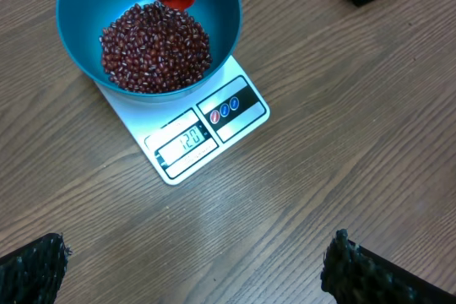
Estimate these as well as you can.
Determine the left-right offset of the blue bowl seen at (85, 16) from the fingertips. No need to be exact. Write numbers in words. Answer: Twelve centimetres to the left
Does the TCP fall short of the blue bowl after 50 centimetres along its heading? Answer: No
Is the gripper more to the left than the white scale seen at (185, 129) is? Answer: No
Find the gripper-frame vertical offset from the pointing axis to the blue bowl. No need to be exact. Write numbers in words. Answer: Eight centimetres up
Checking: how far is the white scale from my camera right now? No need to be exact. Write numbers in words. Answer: Thirty-one centimetres
